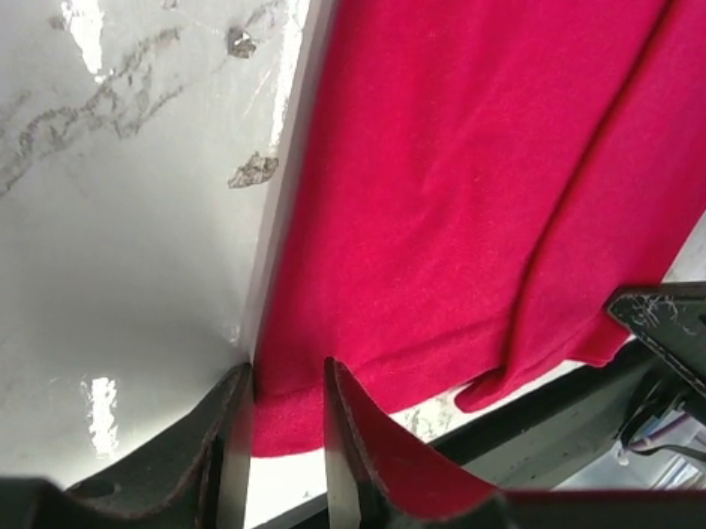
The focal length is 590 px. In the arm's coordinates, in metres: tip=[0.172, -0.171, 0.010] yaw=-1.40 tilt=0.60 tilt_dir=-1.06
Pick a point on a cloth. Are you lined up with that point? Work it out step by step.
Cloth: pixel (540, 105)
Spot straight below the gripper: (280, 368)
Gap right in the picture ≈ 0.081 m
Gap up in the picture ≈ 0.051 m
Picture right, in the arm's axes = (cos(yaw), sin(yaw)) = (cos(-1.40), sin(-1.40)) = (0.170, -0.985)
Picture up, in the arm's axes = (-sin(yaw), cos(yaw)) = (0.985, 0.170)
Move = gap right × picture right + gap up × picture up = 0.081 × (0.170, -0.985) + 0.051 × (0.985, 0.170) = (0.064, -0.071) m
New position = tip + move = (0.172, -0.171) + (0.064, -0.071) = (0.236, -0.242) m
Length of the move = √(0.064² + (-0.071)²) = 0.096 m
Lined up (within 0.02 m)? 0.096 ≥ 0.02, so no
